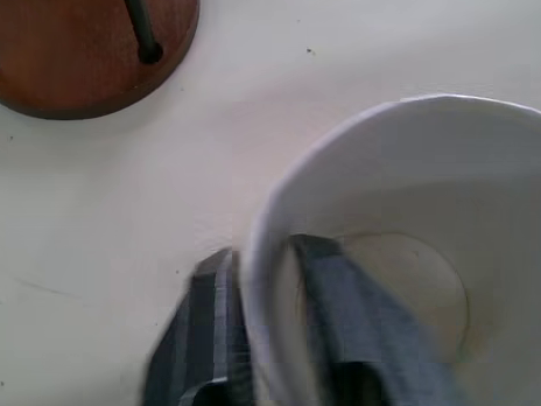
<question>How far away from the viewer does the point at x=423, y=46 sit?</question>
<answer>18.0cm.</answer>
<question>Compared with the point at x=104, y=296, is the point at x=322, y=99 closer to the camera? Reply YES or NO.</question>
<answer>NO.</answer>
<question>If you stretched a string from the point at x=49, y=165 straight to the point at x=423, y=46, how long would it be?</question>
<answer>14.3cm.</answer>
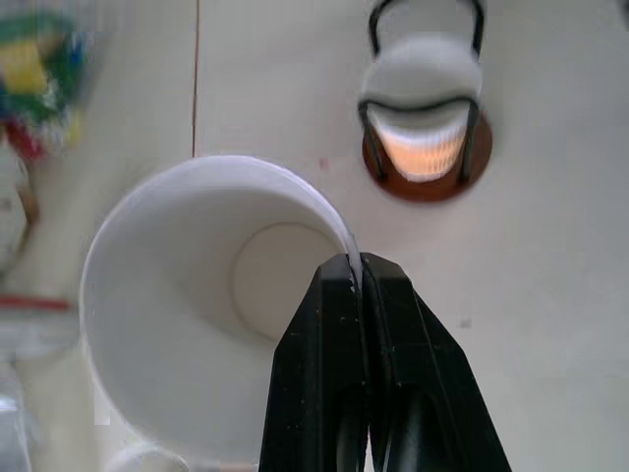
<question>How far away from the viewer does the point at x=40, y=70 sit?</question>
<answer>40.2cm.</answer>
<question>Compared with the point at x=26, y=253, is the point at x=176, y=288 closer to the camera? Reply YES or NO.</question>
<answer>YES.</answer>
<question>If you stretched a string from the point at x=179, y=107 straight to the point at x=223, y=100, how long would it be?</question>
<answer>5.0cm.</answer>
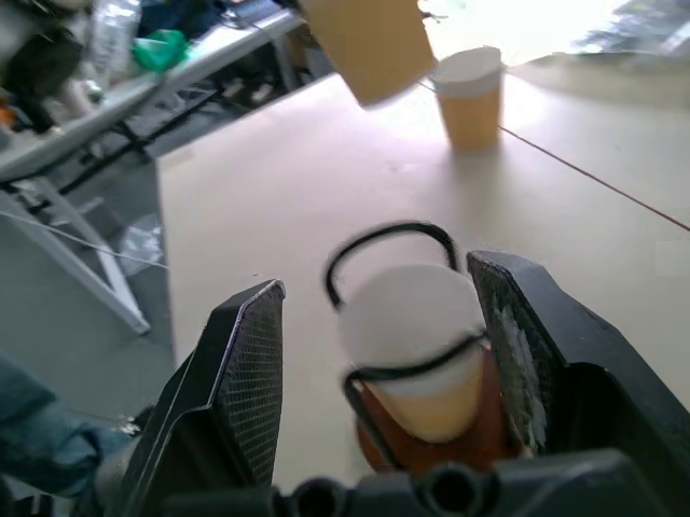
<question>How far away from the viewer does the point at x=488, y=215 sit?</question>
<answer>37.9cm.</answer>
<question>Compared with the point at x=636, y=361, is the point at x=192, y=275 closer to the camera? Reply YES or NO.</question>
<answer>NO.</answer>
<question>If you stretched a string from the point at x=636, y=361 straight to the point at x=263, y=458, how long would it be?</question>
<answer>6.2cm.</answer>
